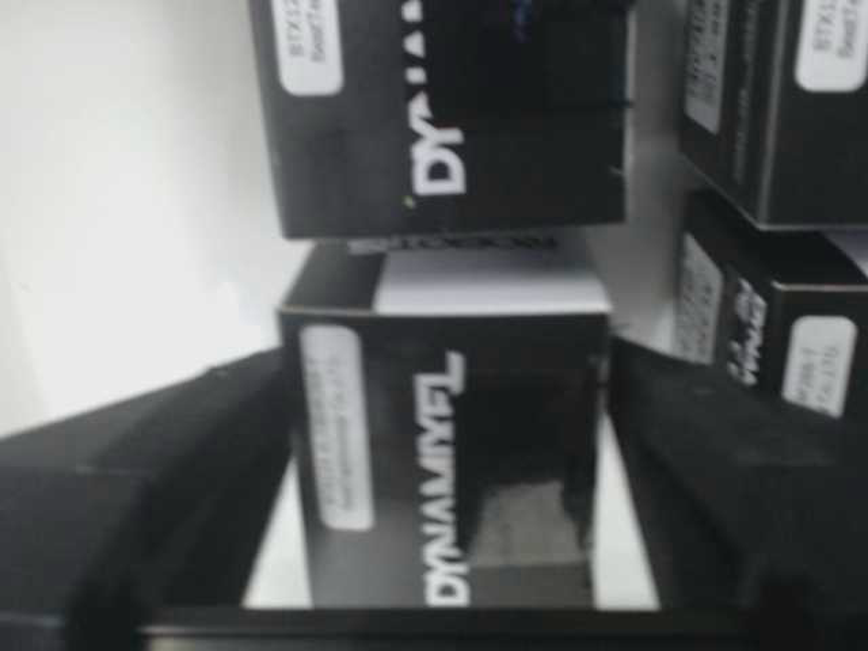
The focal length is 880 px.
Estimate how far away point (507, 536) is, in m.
0.135
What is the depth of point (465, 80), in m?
0.109
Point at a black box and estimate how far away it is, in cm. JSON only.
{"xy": [448, 365], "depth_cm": 12.3}
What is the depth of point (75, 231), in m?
0.179
